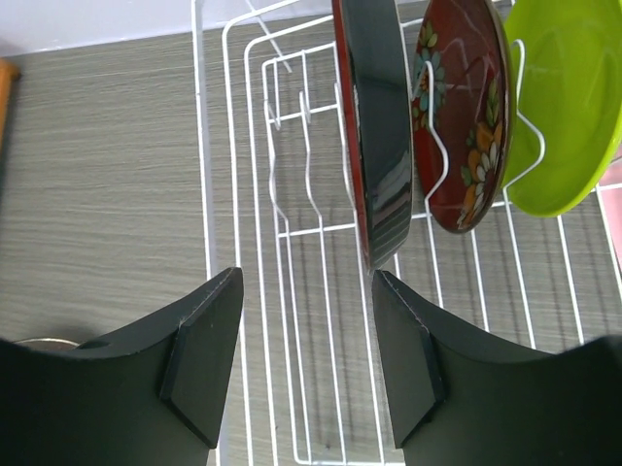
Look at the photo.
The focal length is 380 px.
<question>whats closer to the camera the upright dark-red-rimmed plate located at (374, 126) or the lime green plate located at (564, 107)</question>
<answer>the upright dark-red-rimmed plate</answer>
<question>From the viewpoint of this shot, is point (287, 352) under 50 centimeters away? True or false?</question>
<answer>true</answer>
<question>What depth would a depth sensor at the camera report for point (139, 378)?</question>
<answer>approx. 6.3 centimeters</answer>
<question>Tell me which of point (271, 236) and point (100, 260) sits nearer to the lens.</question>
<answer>point (271, 236)</answer>
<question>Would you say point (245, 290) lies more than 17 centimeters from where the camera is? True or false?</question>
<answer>true</answer>
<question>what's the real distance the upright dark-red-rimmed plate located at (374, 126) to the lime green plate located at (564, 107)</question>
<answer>approx. 15.1 centimeters</answer>
